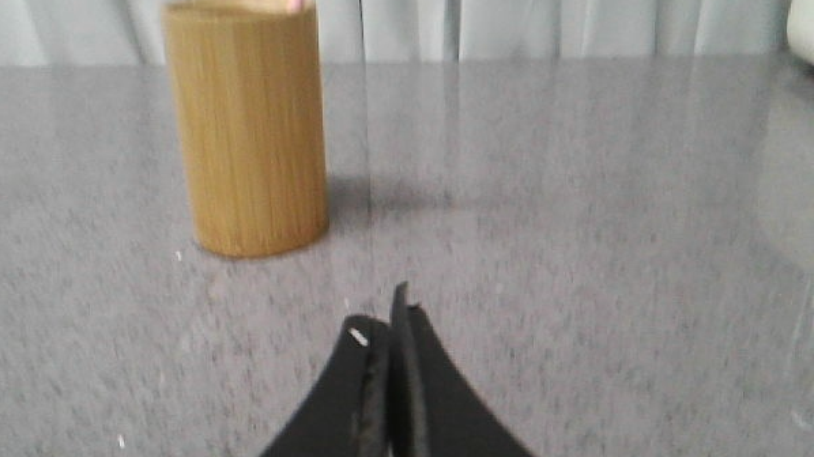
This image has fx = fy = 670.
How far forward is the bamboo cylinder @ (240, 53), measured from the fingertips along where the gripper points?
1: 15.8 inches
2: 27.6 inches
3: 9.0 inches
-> 3
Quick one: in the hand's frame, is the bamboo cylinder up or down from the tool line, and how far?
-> up: 0.6 inches
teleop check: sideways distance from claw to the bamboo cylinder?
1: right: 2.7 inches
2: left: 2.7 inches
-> 2
